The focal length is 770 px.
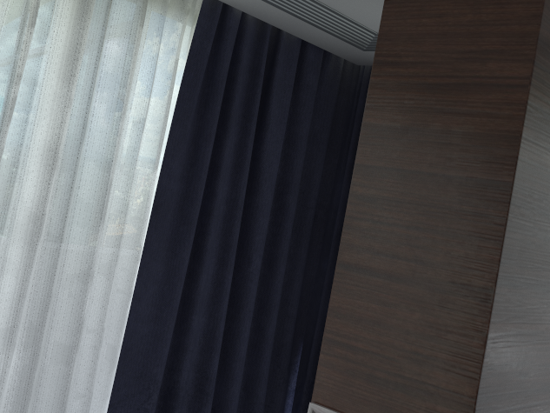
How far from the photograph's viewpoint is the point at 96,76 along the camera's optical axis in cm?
291

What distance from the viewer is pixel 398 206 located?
2.10 m

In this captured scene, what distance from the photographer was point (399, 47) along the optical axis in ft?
7.09

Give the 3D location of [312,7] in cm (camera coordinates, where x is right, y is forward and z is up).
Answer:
(15, 305, 80)

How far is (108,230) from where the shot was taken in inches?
122

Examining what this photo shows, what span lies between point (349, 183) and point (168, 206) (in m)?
1.11

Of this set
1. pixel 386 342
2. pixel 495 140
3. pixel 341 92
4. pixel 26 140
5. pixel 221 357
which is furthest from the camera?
pixel 341 92

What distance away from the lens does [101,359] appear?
3177mm

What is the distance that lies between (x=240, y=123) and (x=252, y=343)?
1090mm

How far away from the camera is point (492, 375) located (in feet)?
6.33

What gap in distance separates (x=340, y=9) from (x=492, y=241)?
4.71ft

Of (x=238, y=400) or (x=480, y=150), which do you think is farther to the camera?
(x=238, y=400)

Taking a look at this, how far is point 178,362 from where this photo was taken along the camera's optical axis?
135 inches

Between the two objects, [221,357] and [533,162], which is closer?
[533,162]

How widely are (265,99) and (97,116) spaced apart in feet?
2.94

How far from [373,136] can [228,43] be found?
134 cm

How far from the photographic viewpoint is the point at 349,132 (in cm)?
401

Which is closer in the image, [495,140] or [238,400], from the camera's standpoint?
[495,140]

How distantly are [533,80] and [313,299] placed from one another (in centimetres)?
234

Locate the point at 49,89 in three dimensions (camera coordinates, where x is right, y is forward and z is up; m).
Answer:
(-0.81, 2.82, 0.42)

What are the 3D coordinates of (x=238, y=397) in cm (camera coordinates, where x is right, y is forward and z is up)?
(-17, 366, -90)

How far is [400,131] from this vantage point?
2125 mm

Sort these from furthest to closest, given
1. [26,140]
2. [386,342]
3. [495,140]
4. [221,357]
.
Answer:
[221,357] → [26,140] → [386,342] → [495,140]
